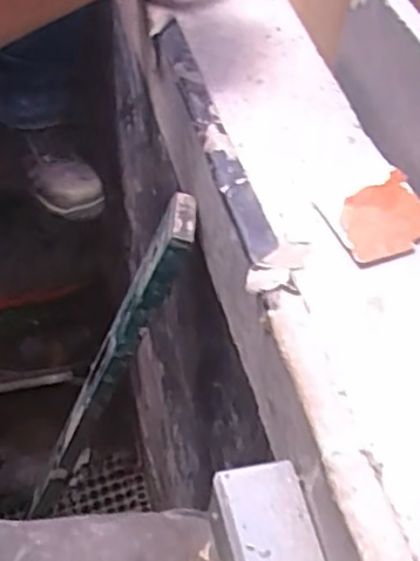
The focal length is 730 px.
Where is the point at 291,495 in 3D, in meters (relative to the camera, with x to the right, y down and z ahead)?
(0.053, 0.140, 0.491)

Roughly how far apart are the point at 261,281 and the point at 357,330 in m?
0.074

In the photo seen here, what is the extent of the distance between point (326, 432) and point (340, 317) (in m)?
0.089

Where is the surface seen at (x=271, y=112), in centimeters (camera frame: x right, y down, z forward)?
(5.5, -15.1, 64.7)

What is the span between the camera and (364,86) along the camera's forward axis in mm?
675

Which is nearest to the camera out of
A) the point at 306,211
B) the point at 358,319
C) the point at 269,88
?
the point at 358,319

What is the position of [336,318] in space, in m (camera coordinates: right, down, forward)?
(0.087, 0.026, 0.508)

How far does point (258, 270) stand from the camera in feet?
1.718

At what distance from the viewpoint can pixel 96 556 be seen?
56.7 centimetres

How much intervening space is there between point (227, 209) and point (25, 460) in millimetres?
1122

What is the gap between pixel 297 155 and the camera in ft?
2.023

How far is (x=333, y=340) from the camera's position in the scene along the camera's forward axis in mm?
494

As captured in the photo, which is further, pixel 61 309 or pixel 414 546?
pixel 61 309

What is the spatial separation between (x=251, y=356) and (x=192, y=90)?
0.836 feet

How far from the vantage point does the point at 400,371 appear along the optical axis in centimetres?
48.0

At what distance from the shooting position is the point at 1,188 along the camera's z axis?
5.129ft

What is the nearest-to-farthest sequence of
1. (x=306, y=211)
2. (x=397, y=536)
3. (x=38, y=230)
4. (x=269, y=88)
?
(x=397, y=536), (x=306, y=211), (x=269, y=88), (x=38, y=230)

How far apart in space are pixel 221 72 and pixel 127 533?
412mm

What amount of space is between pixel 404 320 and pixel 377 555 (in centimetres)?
16.3

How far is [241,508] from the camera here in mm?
485

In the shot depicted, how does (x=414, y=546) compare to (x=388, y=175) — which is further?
(x=388, y=175)

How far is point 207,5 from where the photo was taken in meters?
0.767

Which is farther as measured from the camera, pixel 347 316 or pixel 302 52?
pixel 302 52
